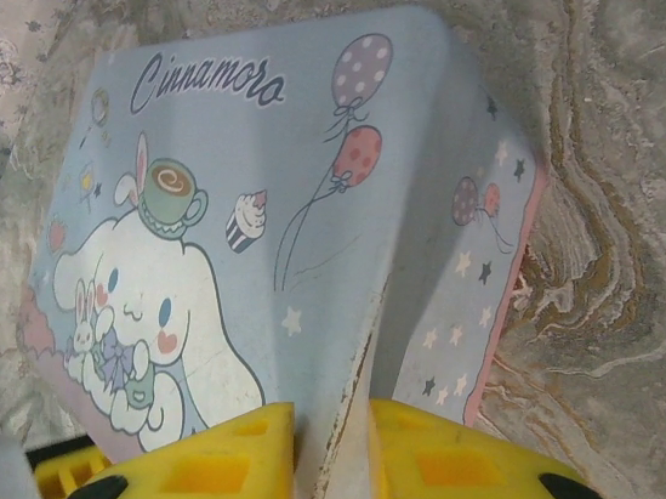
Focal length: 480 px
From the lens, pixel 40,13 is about 51.7 cm away.
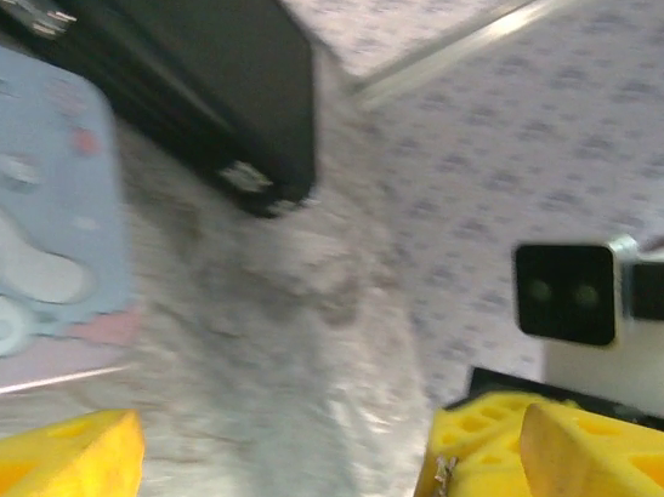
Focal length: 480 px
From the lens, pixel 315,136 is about 42.6 cm away.
